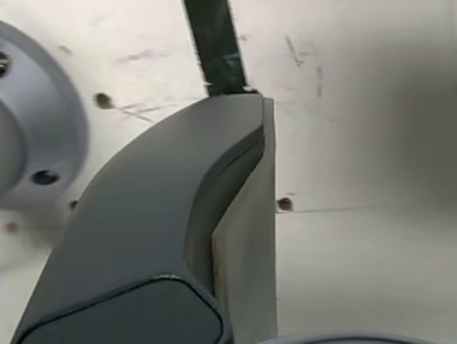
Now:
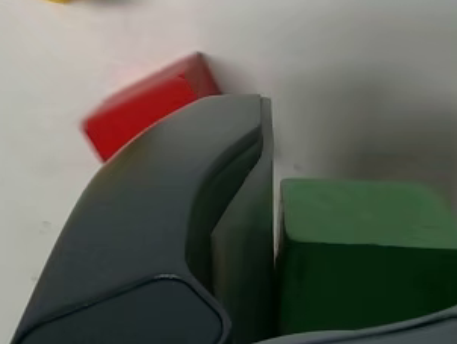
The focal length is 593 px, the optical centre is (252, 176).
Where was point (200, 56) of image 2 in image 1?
out of view
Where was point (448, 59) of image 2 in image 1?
out of view
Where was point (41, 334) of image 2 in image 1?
on the gripper
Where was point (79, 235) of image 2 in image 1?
on the gripper
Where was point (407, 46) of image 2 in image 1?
out of view
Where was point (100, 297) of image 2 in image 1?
on the gripper
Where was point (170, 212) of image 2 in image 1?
on the gripper
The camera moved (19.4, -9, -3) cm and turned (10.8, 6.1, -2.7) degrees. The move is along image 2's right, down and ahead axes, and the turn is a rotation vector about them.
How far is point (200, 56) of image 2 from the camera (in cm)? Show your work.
In image 1: out of view, so can't triangulate
Estimated depth ~ 22.6 cm
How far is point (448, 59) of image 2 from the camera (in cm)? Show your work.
In image 1: out of view, so can't triangulate
Estimated depth ~ 22.5 cm
